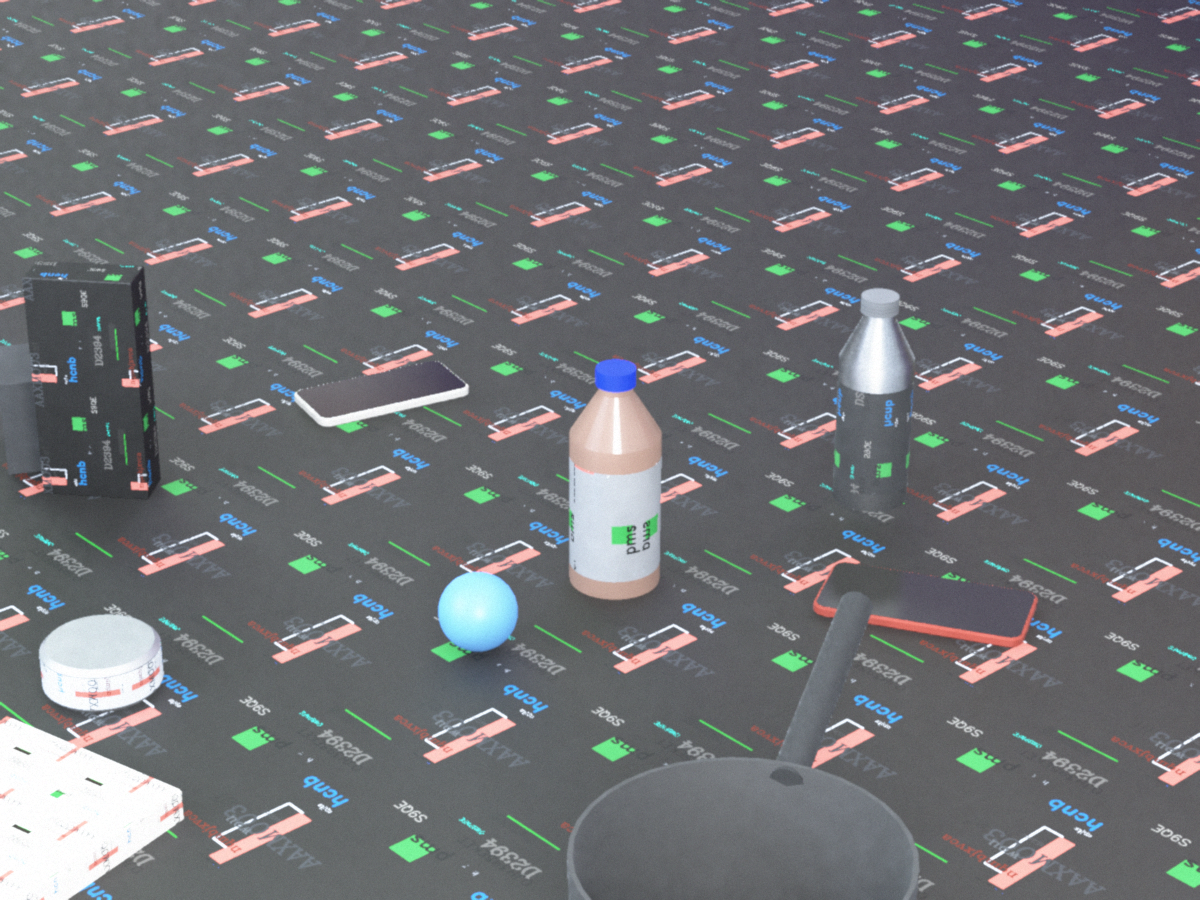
<question>How wide must the gripper open to fit around the box at pixel (92, 379)? Round it.</question>
<answer>A grasp on the box at pixel (92, 379) requires a jaw opening of about 0.1 metres.</answer>
<question>Check whether the width of the can at pixel (101, 663) is under 0.2 metres. (yes/no)</question>
<answer>Yes.</answer>
<question>From the camera's point of view, is the phone at pixel (380, 393) or the can at pixel (101, 663) farther away?</question>
<answer>Of the can at pixel (101, 663) and the phone at pixel (380, 393), the more remote from the camera is the phone.</answer>
<question>From the image, estimate how long the box at pixel (92, 379) really is. Round it.</question>
<answer>The object referred to as the box at pixel (92, 379) is roughly 0.2 metres long.</answer>
<question>What is the longest dimension of the bottle at pixel (874, 409)? Round it.</question>
<answer>Lengthwise, the bottle at pixel (874, 409) comes in at around 0.2 metres.</answer>
